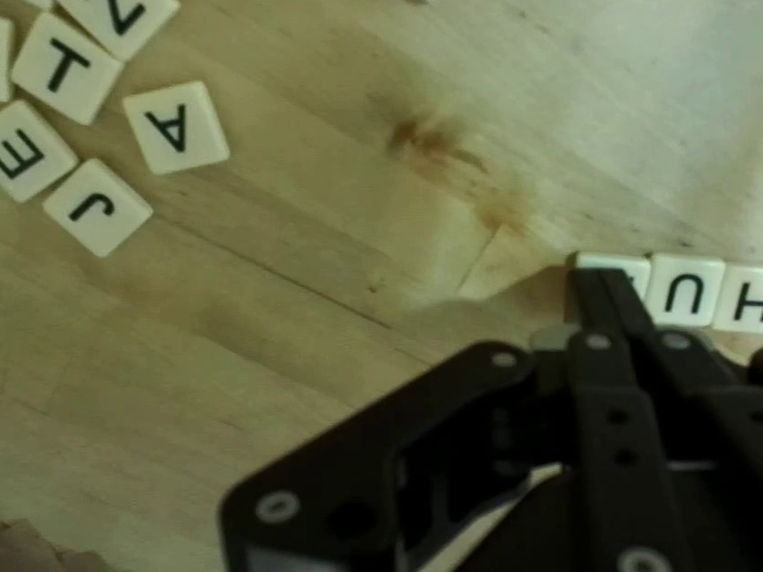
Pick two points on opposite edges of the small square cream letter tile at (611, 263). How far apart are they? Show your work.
Real span ≈ 1.7 cm
Opposite edges: (588, 252), (648, 282)
Span in the image = √((648 - 588)² + (282 - 252)²) = 67 px
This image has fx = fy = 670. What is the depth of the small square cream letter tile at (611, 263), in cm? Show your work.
Depth = focal length × real span / span in the image = 670 × 1.7 / 67 = 17.0 cm
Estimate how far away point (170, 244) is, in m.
0.170
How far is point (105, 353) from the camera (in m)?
0.183
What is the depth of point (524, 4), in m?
0.148
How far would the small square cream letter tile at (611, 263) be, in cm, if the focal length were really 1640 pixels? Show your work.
Depth = focal length × real span / span in the image = 1640 × 1.7 / 67 = 41.6 cm
